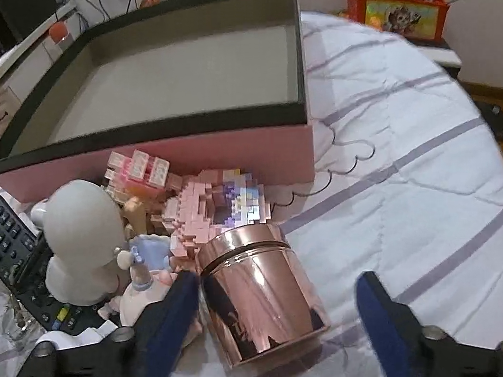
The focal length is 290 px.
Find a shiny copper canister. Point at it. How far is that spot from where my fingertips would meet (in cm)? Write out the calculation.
Where the fingertips would meet: pixel (278, 283), depth: about 12.9 cm
Shiny copper canister: pixel (263, 304), depth: about 10.4 cm
Forward = object depth - fingertip depth = 10.4 - 12.9 = -2.5 cm
Right of the fingertips: about -0.6 cm
Down from the fingertips: about 0.1 cm
Distance = sqrt(forward^2 + right^2 + down^2) = sqrt((-2.5)^2 + (-0.6)^2 + 0.1^2) = 2.6 cm
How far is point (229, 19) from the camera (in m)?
0.287
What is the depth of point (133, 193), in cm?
13.9
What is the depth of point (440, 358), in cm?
6.1
